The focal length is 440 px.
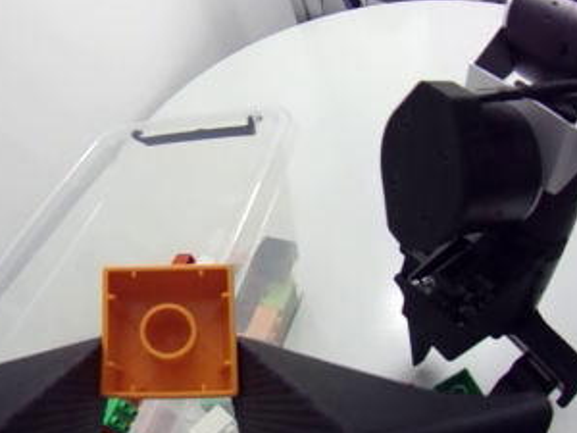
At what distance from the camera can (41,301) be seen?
289mm

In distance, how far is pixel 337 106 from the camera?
645 millimetres

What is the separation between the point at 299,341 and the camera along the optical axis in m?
0.374

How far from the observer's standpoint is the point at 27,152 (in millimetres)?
560

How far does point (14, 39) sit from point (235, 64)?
1.516 ft

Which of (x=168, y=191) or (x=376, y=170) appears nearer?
(x=168, y=191)

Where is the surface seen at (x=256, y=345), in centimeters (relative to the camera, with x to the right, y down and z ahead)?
(-0.6, 2.8, 9.4)

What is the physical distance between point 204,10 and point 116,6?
296mm

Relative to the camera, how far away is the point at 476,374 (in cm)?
31.3

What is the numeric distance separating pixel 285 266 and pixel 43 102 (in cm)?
48.5

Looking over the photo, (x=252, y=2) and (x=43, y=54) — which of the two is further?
(x=252, y=2)

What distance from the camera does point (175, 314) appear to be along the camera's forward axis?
9.6 centimetres

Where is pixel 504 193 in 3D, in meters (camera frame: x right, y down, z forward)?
(0.088, -0.009, 0.159)

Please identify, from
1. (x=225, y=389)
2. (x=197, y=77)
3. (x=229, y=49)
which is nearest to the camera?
(x=225, y=389)

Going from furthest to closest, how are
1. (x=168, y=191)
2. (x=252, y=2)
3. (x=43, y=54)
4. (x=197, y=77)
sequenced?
(x=252, y=2), (x=197, y=77), (x=43, y=54), (x=168, y=191)

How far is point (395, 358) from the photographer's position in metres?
0.342

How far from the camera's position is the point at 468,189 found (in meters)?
0.151

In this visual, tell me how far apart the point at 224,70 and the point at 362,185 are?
49.7cm

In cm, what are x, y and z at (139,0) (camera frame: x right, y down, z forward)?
(-27.2, -43.5, 75.8)

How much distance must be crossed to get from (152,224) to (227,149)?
0.122 metres

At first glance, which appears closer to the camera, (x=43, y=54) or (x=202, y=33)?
(x=43, y=54)

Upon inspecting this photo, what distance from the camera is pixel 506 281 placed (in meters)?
0.197

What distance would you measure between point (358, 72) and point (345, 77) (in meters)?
0.028
